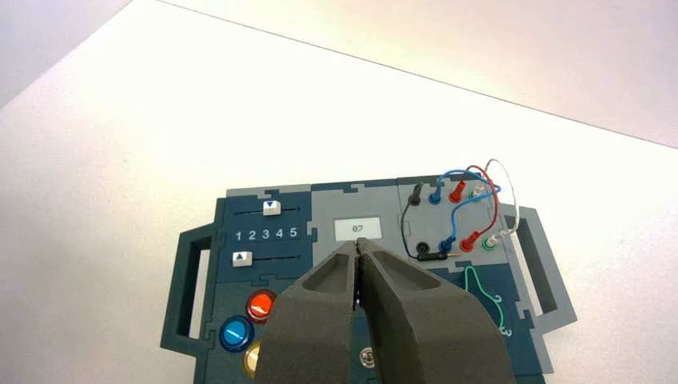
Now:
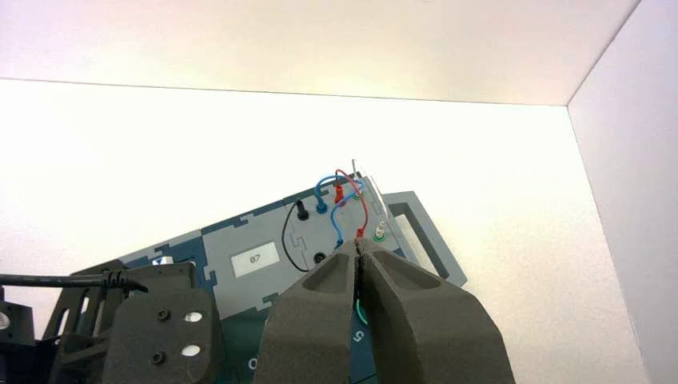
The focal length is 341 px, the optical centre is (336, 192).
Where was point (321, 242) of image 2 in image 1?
[427, 233]
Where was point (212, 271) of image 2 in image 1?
[314, 228]
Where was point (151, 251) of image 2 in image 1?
[261, 192]
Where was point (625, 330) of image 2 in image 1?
out of view
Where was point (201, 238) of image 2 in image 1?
[309, 193]
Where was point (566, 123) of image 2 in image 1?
out of view
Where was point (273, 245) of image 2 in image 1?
[377, 220]
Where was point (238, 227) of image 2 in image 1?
[347, 193]
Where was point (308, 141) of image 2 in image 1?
[423, 127]
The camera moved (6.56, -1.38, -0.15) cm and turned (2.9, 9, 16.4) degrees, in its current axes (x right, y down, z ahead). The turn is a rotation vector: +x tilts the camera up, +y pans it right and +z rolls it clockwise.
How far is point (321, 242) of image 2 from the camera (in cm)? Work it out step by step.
Match in image 1: (427, 233)
Lens distortion: small
Corrected for the turn = (427, 233) rotated by (-2.9, -9, -16.4) degrees = (383, 230)
Disparity in x = 383 - 321 = 62 px
Pixels from centre = 383 - 336 = 47 px
Depth = (focal length * move right - pixels from centre * move ahead) / disparity = (341 * 6.56 - 47 * (-0.15)) / 62 = (2236.96 - (-7.05)) / 62 = 2244.01 / 62 = 36.2 cm
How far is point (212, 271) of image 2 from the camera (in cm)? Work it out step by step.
Match in image 1: (314, 228)
Lens distortion: small
Corrected for the turn = (314, 228) rotated by (-2.9, -9, -16.4) degrees = (274, 259)
Disparity in x = 274 - 212 = 62 px
Pixels from centre = 274 - 336 = -62 px
Depth = (focal length * move right - pixels from centre * move ahead) / disparity = (341 * 6.56 - (-62) * (-0.15)) / 62 = (2236.96 - 9.3) / 62 = 2227.66 / 62 = 35.9 cm
